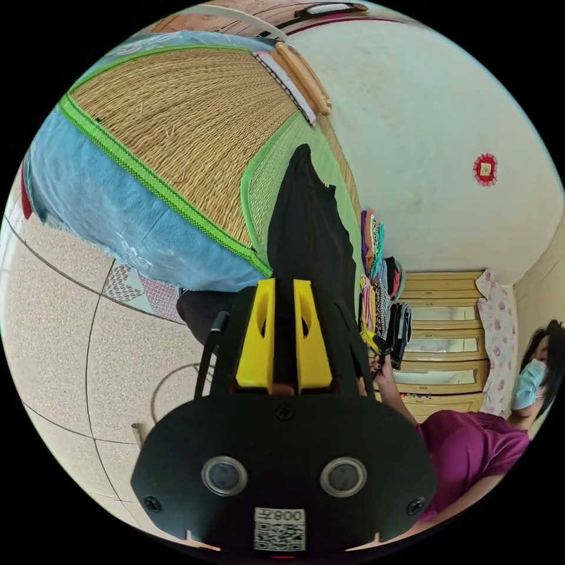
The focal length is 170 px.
Quick one: depth of pixel <222, 166>, in m?
=> around 0.25 metres
Which is closer: pixel <401, 305>, pixel <378, 169>?
=> pixel <378, 169>
Depth-wise, which is further back, pixel <415, 382> or pixel <169, 331>?
=> pixel <415, 382>
